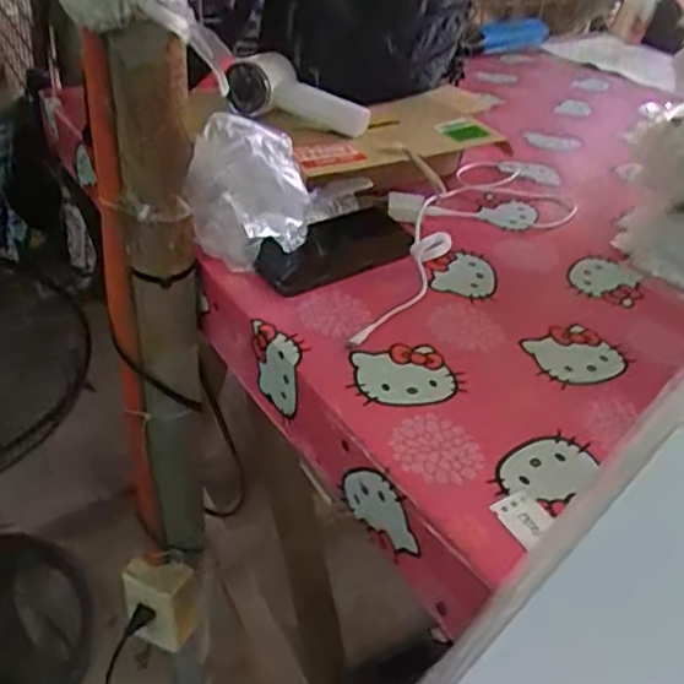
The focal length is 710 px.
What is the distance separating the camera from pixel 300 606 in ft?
3.953

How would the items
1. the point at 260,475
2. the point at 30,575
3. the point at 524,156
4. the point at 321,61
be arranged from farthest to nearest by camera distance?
1. the point at 30,575
2. the point at 260,475
3. the point at 524,156
4. the point at 321,61

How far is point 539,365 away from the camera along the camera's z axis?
585mm

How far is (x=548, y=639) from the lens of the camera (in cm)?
35.9

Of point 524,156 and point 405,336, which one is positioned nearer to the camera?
point 405,336

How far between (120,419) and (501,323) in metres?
0.919

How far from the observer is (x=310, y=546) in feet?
3.903

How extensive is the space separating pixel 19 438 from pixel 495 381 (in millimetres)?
632

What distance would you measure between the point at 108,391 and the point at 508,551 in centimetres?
97.1

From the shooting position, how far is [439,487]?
1.561ft

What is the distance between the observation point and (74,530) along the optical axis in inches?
59.63

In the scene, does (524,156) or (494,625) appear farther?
(524,156)

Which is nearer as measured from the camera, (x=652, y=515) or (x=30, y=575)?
(x=652, y=515)

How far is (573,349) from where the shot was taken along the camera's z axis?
605 millimetres

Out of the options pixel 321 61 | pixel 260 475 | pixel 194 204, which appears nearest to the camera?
pixel 194 204

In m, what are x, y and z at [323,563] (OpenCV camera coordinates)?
(-0.032, 0.370, 1.193)

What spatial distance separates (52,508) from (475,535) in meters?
1.240

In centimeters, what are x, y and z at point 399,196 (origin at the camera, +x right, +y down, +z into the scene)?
(6.0, -15.4, 75.6)

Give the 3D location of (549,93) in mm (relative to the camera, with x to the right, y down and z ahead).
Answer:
(366, -437, 1256)

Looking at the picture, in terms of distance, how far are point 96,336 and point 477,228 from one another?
73.1 cm

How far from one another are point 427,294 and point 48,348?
867 millimetres

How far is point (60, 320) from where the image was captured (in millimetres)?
1202

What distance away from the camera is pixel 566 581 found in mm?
356
